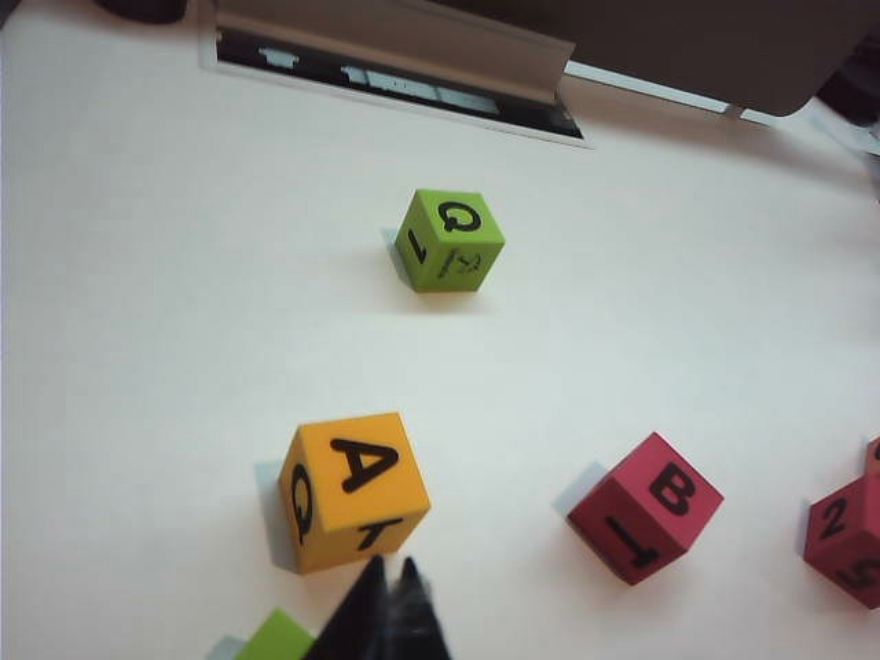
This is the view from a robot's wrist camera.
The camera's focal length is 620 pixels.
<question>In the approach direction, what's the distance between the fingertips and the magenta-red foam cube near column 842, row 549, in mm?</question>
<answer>211 millimetres.</answer>
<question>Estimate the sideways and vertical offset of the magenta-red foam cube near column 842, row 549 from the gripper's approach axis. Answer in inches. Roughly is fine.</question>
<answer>10 inches right, 9 inches down.</answer>
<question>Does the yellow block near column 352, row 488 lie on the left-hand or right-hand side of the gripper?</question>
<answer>Left.</answer>
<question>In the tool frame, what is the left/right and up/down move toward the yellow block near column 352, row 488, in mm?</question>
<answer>35 millimetres left, 110 millimetres down.</answer>
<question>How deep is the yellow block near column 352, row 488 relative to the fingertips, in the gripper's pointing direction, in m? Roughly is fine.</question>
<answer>0.14 metres.</answer>
